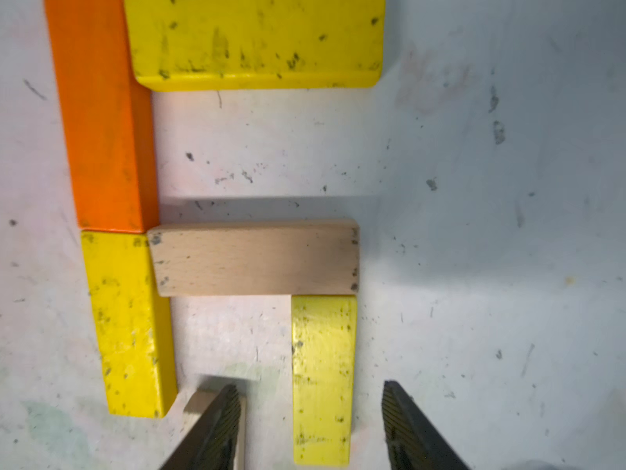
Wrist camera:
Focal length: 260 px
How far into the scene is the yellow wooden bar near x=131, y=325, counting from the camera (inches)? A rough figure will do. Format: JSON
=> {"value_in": 5}
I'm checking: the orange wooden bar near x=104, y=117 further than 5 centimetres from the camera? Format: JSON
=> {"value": true}
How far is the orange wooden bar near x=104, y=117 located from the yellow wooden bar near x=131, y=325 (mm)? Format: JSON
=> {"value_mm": 83}
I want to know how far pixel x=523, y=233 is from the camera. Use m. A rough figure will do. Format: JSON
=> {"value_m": 0.12}
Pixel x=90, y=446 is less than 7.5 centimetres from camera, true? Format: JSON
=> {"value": false}
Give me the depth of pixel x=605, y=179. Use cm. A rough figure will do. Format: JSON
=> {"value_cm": 12}
